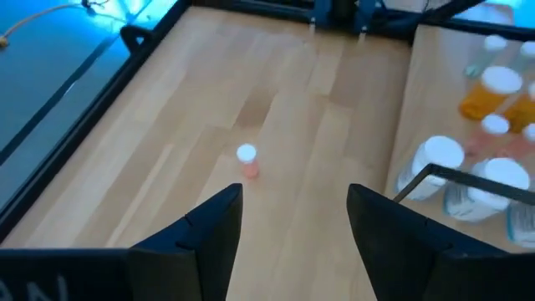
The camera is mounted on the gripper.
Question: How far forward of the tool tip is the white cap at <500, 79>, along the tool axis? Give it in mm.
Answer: Roughly 267mm ahead of the tips.

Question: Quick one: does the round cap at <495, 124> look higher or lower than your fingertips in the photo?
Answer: The round cap at <495, 124> is higher in the photo.

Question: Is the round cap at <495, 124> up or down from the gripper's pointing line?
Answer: Move the gripper down.

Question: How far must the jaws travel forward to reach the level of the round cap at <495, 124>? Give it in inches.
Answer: 8.6in.

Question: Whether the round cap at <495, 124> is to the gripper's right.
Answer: Yes

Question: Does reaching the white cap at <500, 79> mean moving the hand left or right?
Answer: Right.

